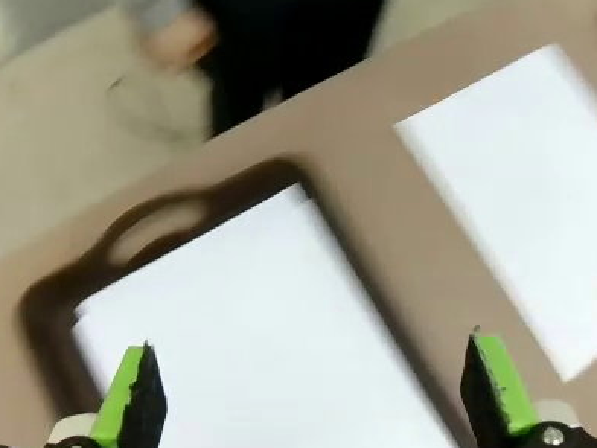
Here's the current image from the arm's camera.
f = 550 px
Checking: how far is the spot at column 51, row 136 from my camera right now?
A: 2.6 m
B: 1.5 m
B: 1.5 m
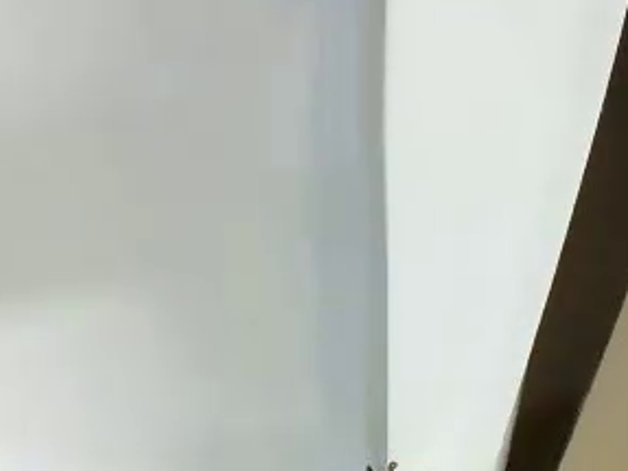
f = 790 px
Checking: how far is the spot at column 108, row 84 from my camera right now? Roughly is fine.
0.2 m
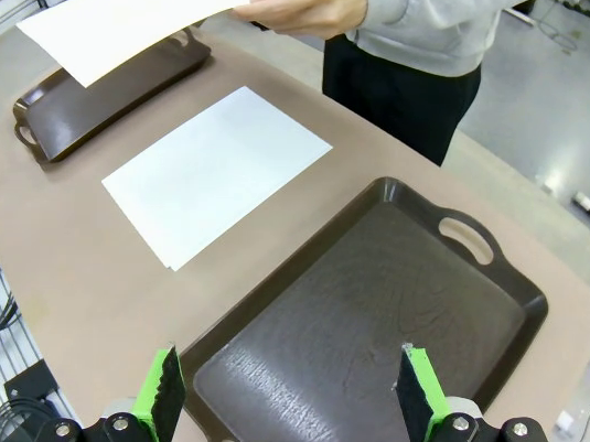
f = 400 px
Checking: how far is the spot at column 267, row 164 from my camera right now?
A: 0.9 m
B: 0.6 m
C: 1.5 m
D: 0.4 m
B: 0.6 m
